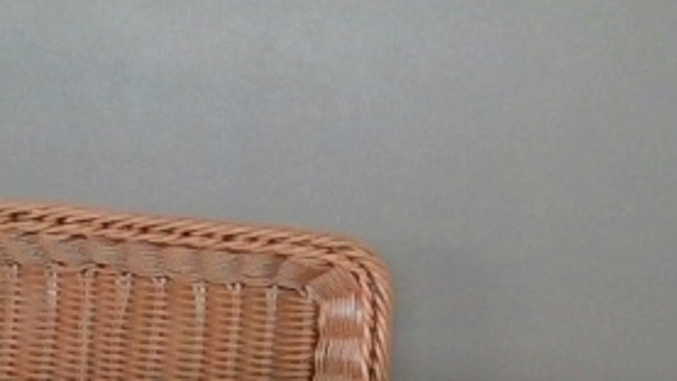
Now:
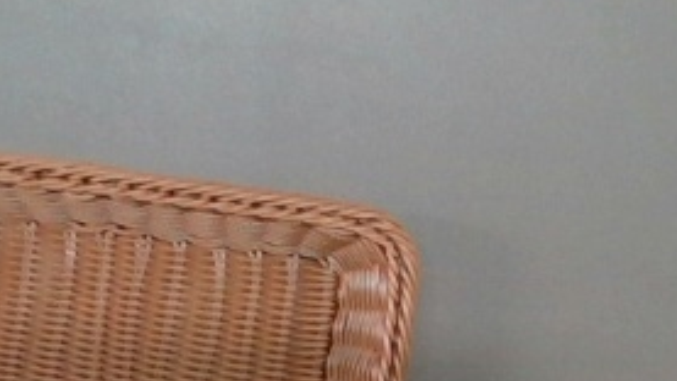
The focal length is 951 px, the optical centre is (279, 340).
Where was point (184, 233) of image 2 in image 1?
[162, 268]
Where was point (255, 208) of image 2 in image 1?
[227, 241]
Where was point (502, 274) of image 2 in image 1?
[481, 296]
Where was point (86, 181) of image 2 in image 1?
[61, 222]
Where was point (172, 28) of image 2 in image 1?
[143, 68]
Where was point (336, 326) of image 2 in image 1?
[317, 354]
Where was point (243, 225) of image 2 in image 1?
[220, 259]
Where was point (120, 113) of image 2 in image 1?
[96, 154]
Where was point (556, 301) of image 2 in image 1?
[536, 321]
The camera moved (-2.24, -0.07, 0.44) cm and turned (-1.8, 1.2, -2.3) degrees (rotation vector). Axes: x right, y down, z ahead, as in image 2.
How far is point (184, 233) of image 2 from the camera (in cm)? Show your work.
Match in image 1: (162, 268)
Lens distortion: small
Corrected for the turn = (162, 268) rotated by (1.8, -1.2, 2.3) degrees = (145, 233)
Disparity in x = 145 - 184 = -39 px
Pixels from centre = 145 - 279 = -134 px
Depth = (focal length · move right - pixels from centre · move ahead) / disparity = (951 · (-2.24) - (-134) · 0.44) / (-39) = (-2130.24 - (-58.96)) / (-39) = -2071.28 / (-39) = 53.1 cm
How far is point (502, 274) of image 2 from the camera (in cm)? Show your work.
Match in image 1: (481, 296)
Lens distortion: small
Corrected for the turn = (481, 296) rotated by (1.8, -1.2, 2.3) degrees = (463, 274)
Disparity in x = 463 - 502 = -39 px
Pixels from centre = 463 - 279 = 184 px
Depth = (focal length · move right - pixels from centre · move ahead) / disparity = (951 · (-2.24) - 184 · 0.44) / (-39) = (-2130.24 - 80.96) / (-39) = -2211.2 / (-39) = 56.7 cm
